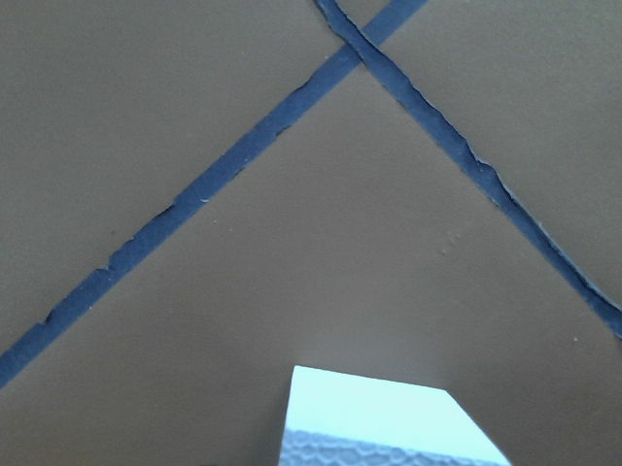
**In three-dimensional space, how far apart are pixel (214, 451) and pixel (90, 239)? Don't use digits.**
Four inches

**Depth to pixel (23, 44), please. Don't use digits.**
Seven inches

**What is the depth value of pixel (90, 239)? Don't use digits.**
Seven inches

**Work out how far pixel (426, 27) is from the camera's viewpoint. Don't use digits.**
Seven inches

